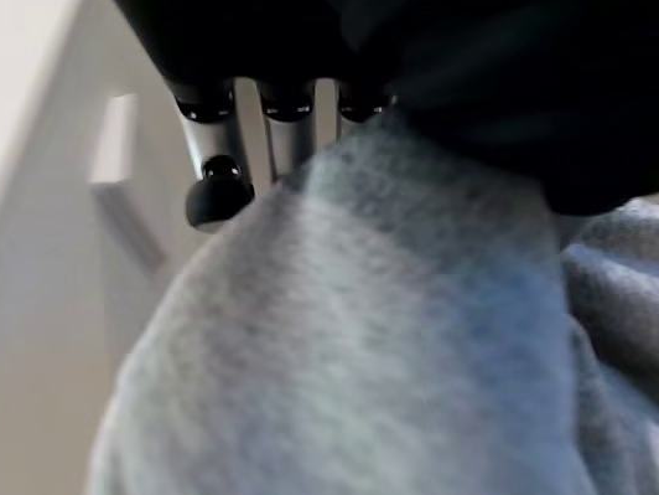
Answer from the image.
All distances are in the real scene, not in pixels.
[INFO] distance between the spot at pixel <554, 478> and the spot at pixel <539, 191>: 51 millimeters
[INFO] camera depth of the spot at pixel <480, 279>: 68 millimeters
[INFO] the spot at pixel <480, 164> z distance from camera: 76 millimeters
